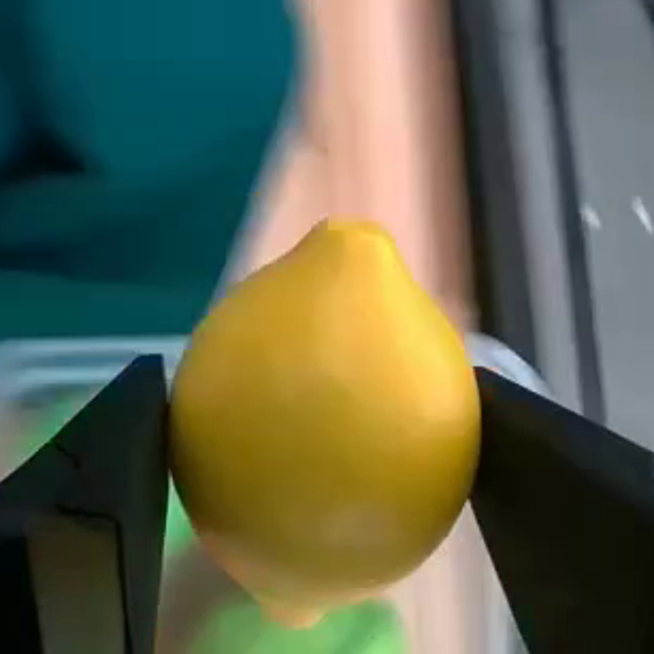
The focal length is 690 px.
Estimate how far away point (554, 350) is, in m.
0.29
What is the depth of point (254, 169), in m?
0.23
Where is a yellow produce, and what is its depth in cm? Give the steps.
Position in the image: (324, 403)
Edges: (228, 296), (420, 562)
Apparent size = √((420 − 228)² + (562 − 296)²) = 328 px
Physical size ≈ 4.3 cm
Distance from the camera = focal length × physical size ÷ apparent size = 690 × 4.3 ÷ 328 = 9.0 cm
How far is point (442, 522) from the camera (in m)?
0.09
